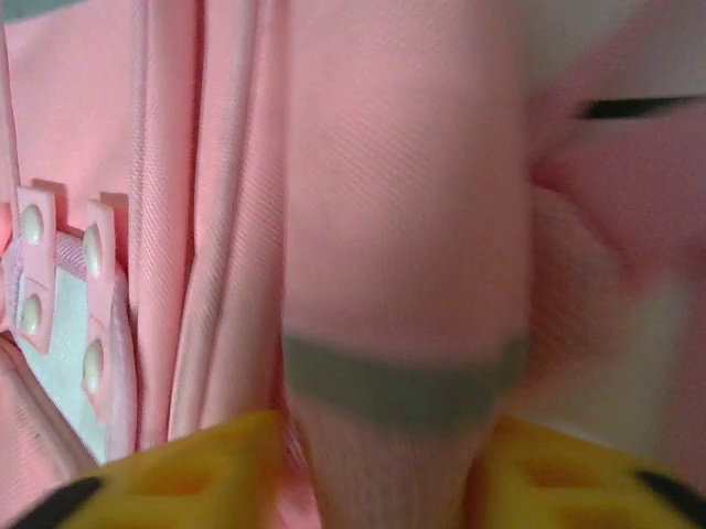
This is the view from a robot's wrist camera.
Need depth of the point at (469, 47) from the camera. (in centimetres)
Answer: Roughly 8.4 centimeters.
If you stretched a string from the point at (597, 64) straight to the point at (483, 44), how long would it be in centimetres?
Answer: About 2.8 centimeters.
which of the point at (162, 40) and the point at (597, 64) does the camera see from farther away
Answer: Probably the point at (162, 40).
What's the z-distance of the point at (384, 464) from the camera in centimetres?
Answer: About 7.4 centimeters from the camera.
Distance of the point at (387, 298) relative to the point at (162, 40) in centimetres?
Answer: Somewhere around 9.8 centimeters.
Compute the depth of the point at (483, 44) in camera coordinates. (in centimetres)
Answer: That's 8.5 centimeters.
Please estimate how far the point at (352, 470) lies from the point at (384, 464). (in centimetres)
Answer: Somewhere around 0.6 centimeters.
